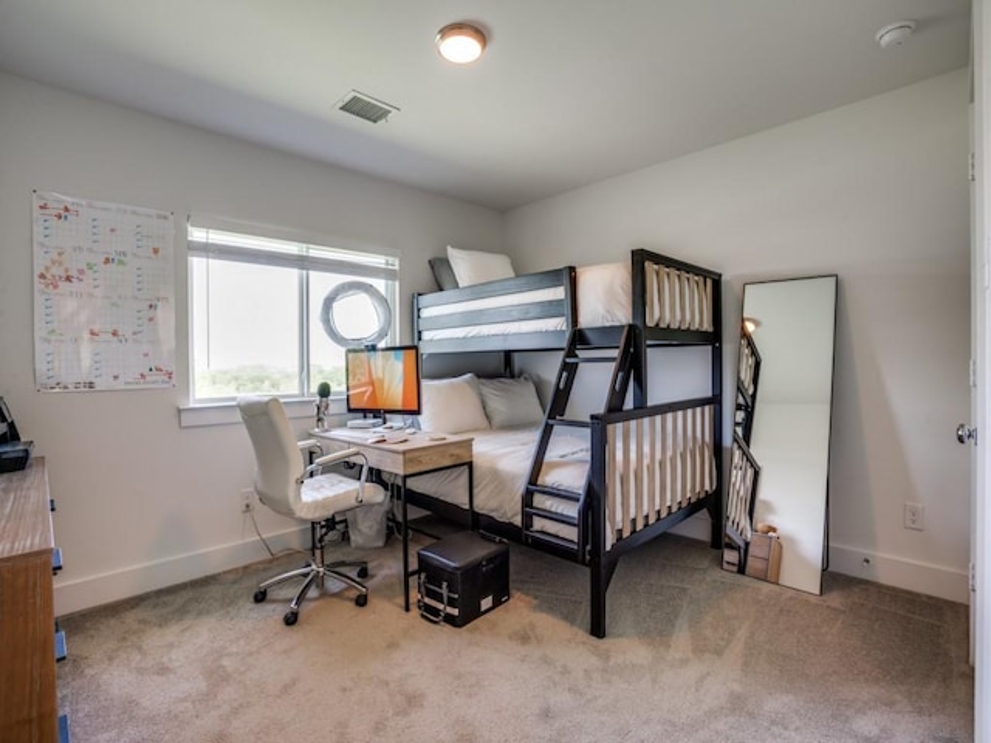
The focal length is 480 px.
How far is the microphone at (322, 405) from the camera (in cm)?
304.7
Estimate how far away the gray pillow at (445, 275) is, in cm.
372.5
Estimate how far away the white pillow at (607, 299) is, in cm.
240.2
